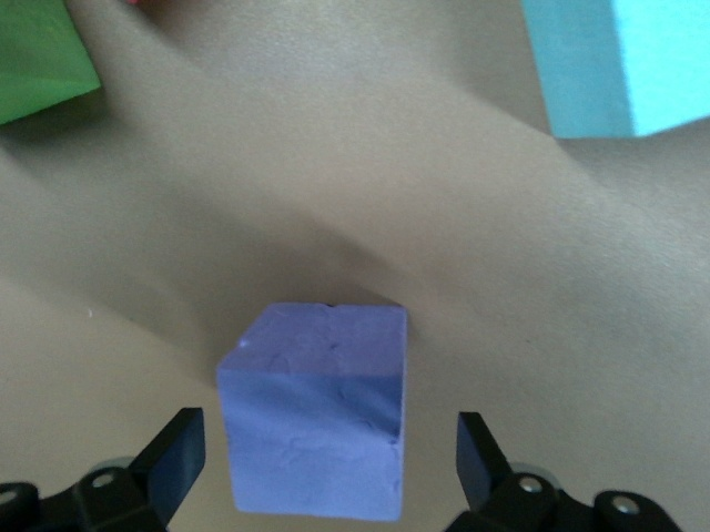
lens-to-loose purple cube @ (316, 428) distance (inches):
5.5
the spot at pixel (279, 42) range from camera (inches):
6.3
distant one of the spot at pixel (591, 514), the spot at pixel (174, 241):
spot at pixel (174, 241)
